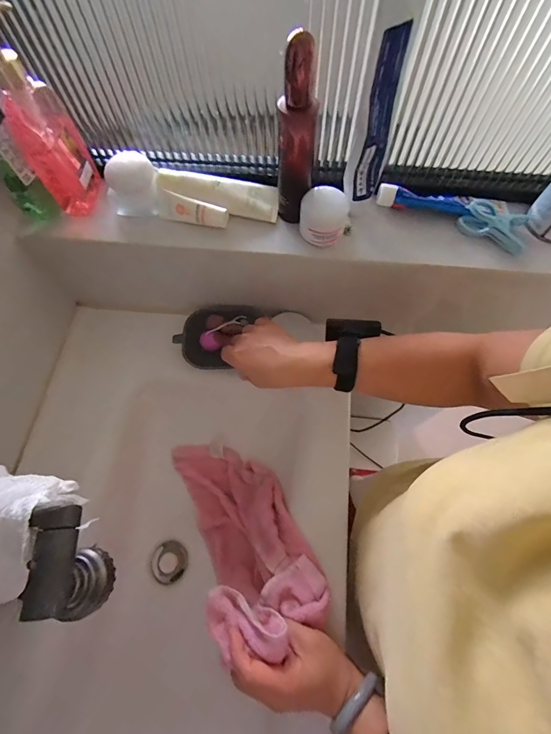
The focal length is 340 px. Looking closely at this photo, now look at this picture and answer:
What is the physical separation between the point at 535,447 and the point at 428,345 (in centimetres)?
18.4

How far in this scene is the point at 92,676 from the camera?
420mm

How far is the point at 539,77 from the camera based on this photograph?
19.03 inches

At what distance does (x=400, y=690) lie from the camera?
0.21m

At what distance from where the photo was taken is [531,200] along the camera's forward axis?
0.44 meters

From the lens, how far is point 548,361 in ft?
0.77

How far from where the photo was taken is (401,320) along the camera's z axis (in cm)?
51.7

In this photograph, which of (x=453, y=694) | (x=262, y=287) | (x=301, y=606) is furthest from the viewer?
(x=262, y=287)

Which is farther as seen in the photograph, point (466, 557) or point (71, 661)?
point (71, 661)

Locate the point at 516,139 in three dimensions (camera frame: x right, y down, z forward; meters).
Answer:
(0.424, -0.401, 0.600)

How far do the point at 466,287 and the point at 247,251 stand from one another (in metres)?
0.29

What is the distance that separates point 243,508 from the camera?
527mm

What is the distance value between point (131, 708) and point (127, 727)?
0.056 feet

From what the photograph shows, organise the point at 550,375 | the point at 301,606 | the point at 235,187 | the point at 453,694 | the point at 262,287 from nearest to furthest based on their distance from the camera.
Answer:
the point at 453,694, the point at 550,375, the point at 301,606, the point at 235,187, the point at 262,287

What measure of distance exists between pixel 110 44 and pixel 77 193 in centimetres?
84.2

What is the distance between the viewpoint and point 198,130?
64.76 inches

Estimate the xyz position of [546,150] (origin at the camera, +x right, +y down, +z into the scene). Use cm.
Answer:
(48.4, -38.6, 60.8)

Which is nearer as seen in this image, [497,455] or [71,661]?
[497,455]

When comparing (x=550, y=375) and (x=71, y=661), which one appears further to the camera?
(x=71, y=661)

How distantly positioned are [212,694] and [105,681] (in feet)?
0.47

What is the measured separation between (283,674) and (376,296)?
1.470 feet

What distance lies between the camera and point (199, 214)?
17.07 inches

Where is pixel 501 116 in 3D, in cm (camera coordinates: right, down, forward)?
(36.4, -40.4, 55.0)
